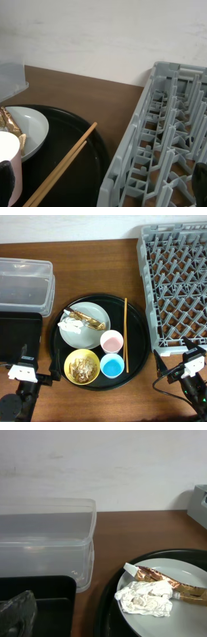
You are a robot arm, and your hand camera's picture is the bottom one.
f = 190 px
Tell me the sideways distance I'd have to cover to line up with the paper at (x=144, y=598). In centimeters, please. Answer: Close to 2.5 cm right.
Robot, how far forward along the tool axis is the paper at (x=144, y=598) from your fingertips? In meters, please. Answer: Estimated 0.136 m.
